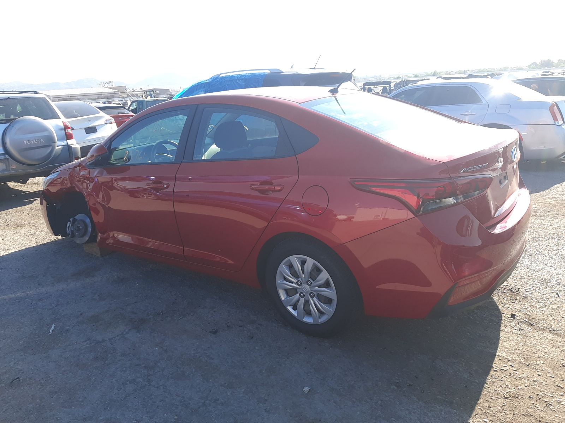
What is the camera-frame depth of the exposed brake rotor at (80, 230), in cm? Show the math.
Opposite edges: (80, 213), (80, 243)
True size across the line of sight ~ 28.4 cm
Size in pixels = 243 - 213 = 30 px
Focal length ~ 420 px
Distance from the camera = focal length * true size / size in pixels = 420 * 28.4 / 30 = 397.6 cm
